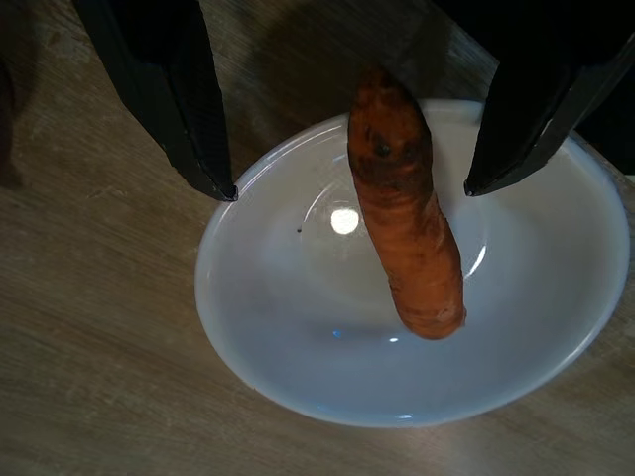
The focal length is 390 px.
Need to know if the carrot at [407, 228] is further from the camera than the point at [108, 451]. nope
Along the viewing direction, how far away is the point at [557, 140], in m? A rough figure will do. about 0.08m
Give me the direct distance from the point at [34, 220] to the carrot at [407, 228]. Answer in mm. about 176mm
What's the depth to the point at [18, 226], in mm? about 189mm
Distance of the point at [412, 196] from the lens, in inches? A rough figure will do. about 4in
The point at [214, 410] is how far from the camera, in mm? about 279mm
